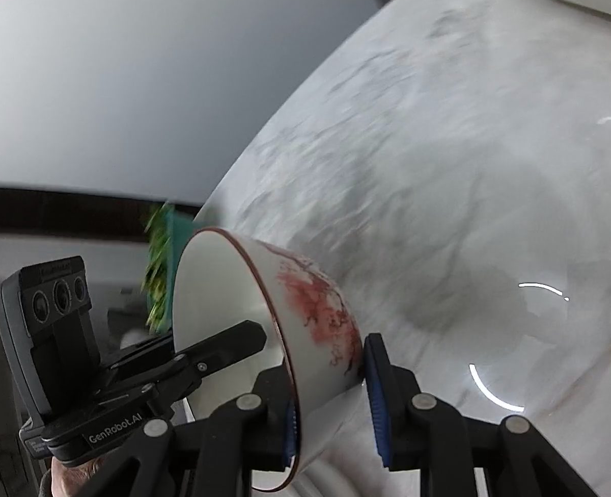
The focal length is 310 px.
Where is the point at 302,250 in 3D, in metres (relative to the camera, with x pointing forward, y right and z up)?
(0.327, -0.003, -0.002)

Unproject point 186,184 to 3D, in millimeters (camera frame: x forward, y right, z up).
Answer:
(1149, -469, 252)

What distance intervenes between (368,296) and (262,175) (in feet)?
0.783

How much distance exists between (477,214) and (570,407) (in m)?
0.140

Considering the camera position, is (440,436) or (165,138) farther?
(165,138)

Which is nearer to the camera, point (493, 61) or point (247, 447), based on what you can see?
point (247, 447)

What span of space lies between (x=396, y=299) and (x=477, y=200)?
9.6 cm

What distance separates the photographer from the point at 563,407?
11.8 cm

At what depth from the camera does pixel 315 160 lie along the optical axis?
32.5 cm

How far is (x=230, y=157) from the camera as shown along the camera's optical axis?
106.9 centimetres

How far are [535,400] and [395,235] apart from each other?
0.160 meters

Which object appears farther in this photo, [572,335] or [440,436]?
[572,335]

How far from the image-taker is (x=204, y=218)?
590 millimetres

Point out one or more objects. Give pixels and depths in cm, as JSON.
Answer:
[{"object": "green plant", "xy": [159, 267], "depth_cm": 49.0}]

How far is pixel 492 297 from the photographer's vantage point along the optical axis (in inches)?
6.68

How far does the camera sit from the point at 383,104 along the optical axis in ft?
0.835

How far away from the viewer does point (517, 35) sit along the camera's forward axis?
0.152 m

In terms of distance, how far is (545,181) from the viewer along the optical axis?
145 millimetres
